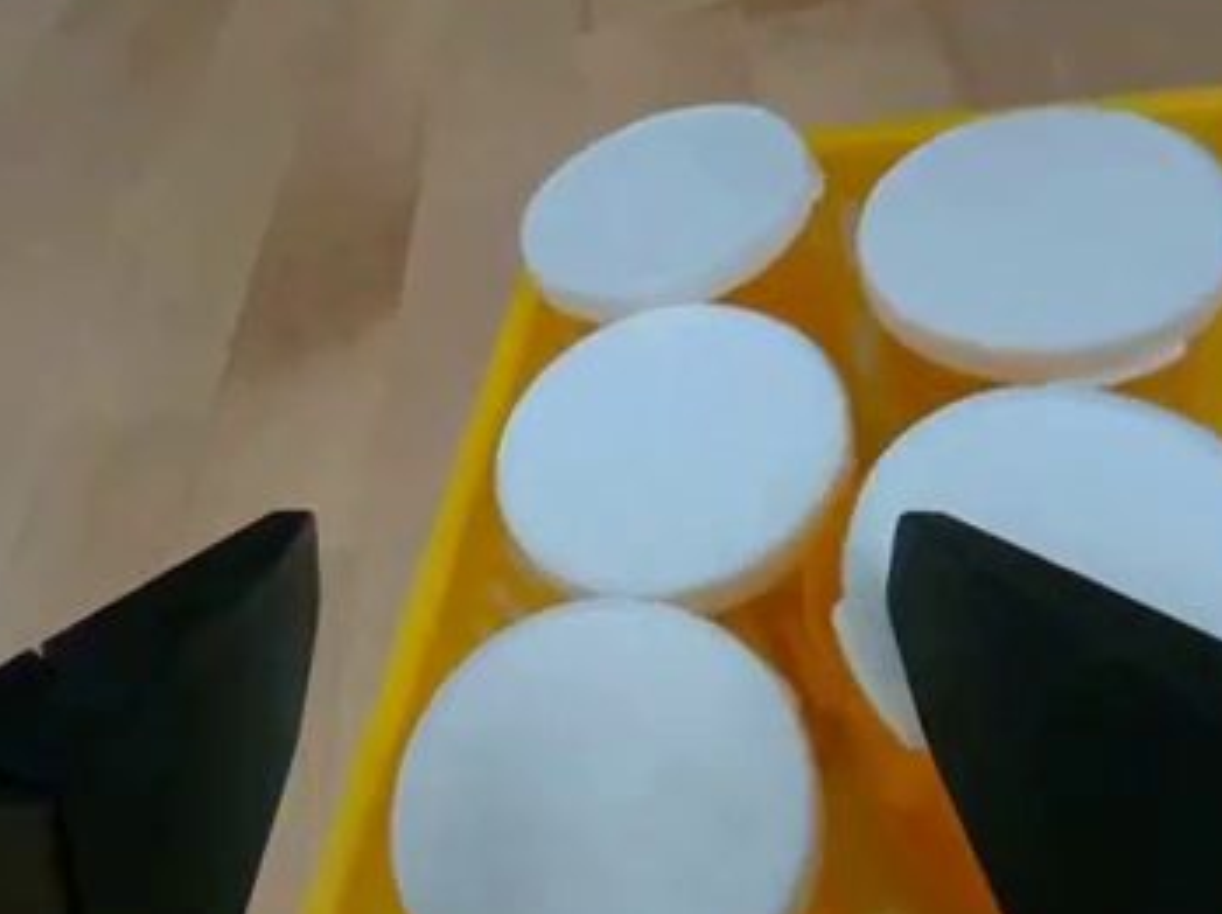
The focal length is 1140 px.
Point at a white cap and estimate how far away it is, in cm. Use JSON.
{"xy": [607, 793], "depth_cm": 11.4}
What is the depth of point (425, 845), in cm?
11.6
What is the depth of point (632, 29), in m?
0.32
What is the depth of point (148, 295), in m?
0.32
